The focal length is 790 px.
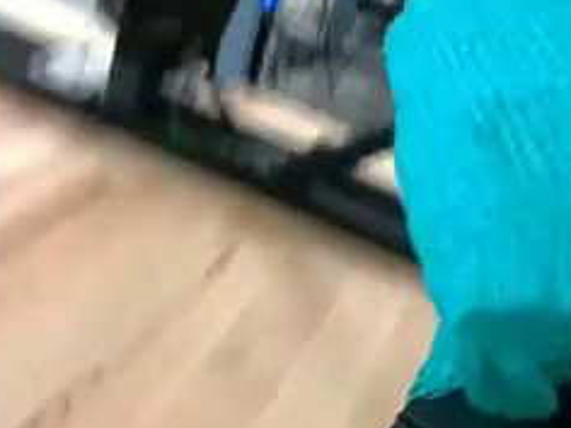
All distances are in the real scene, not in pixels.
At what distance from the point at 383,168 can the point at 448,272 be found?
597 millimetres

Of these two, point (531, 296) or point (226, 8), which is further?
point (226, 8)

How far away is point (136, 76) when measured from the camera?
648 mm

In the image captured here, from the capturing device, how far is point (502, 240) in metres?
0.088

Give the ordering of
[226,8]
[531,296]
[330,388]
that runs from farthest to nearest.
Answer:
[226,8]
[330,388]
[531,296]

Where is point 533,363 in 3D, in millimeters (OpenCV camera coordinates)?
(28, 17, 84)

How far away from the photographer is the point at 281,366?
0.484m

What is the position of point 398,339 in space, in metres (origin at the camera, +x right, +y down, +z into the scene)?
(0.078, 0.086, 0.532)

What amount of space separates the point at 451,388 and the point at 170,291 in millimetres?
450

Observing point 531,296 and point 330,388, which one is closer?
point 531,296

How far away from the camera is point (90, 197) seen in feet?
1.922

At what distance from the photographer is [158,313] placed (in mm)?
499

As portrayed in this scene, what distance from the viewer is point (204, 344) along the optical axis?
48.5 cm

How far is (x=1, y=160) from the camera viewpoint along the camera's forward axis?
1.955 feet

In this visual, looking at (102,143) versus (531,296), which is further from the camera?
(102,143)

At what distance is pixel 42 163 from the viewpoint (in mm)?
606

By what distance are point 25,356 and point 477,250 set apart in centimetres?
39.6

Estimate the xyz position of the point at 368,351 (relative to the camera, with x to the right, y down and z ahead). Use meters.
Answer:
(0.056, 0.090, 0.513)

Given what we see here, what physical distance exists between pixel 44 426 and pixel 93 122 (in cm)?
31.9

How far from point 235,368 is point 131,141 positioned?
261 mm

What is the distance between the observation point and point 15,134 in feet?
2.073

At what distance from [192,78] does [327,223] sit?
6.47 inches

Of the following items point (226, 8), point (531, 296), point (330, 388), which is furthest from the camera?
point (226, 8)
